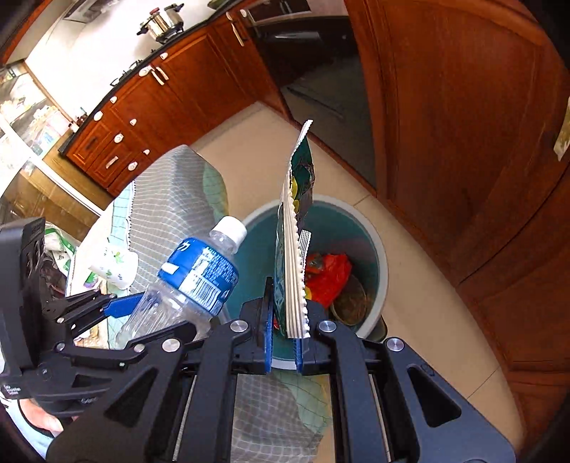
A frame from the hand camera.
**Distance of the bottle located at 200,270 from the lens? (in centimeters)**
I'd estimate 15.5 cm.

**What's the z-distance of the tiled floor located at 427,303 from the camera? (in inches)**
Maybe 20.3 in.

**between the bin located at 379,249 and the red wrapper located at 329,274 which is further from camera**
The red wrapper is farther.

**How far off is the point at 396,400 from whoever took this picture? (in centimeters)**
The depth is 4.4 cm.

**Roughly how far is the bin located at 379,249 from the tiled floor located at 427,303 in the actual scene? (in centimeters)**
Best guess: 46.4 cm.

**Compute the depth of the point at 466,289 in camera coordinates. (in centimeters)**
About 38.1 cm.

